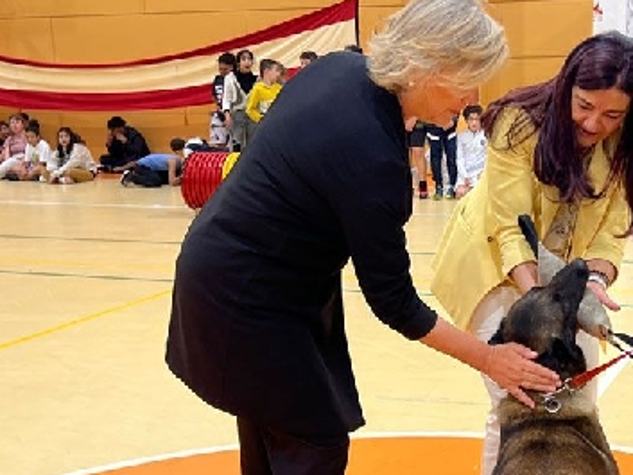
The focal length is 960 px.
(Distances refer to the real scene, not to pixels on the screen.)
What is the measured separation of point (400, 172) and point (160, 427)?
264 centimetres

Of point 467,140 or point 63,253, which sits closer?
point 63,253

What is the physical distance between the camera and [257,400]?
95.9 inches

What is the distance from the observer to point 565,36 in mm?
13084

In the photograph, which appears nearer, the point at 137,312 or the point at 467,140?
the point at 137,312

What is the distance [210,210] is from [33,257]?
6.79 meters

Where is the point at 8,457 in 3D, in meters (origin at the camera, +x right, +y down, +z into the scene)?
(-1.31, 0.94, 4.21)

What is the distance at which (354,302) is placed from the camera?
6.73m

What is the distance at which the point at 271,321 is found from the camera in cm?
238

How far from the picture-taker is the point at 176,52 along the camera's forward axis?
608 inches

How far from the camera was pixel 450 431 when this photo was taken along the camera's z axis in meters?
4.20

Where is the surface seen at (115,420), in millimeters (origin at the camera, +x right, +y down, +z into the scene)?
(-933, 855, 4578)

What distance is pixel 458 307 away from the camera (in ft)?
9.24

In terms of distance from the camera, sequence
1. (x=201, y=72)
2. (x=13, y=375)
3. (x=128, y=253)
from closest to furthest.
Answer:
(x=13, y=375) → (x=128, y=253) → (x=201, y=72)

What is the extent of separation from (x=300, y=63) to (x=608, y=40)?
1112 centimetres

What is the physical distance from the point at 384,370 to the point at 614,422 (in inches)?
53.6

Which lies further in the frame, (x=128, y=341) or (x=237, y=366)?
(x=128, y=341)

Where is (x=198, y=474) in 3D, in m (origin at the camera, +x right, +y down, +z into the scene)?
(-0.47, 0.94, 3.88)

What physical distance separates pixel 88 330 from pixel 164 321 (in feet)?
1.54

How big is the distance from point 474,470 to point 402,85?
6.72 ft

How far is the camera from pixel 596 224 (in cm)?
276

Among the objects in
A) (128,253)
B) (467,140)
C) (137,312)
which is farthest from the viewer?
(467,140)

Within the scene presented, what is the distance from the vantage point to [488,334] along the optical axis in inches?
109
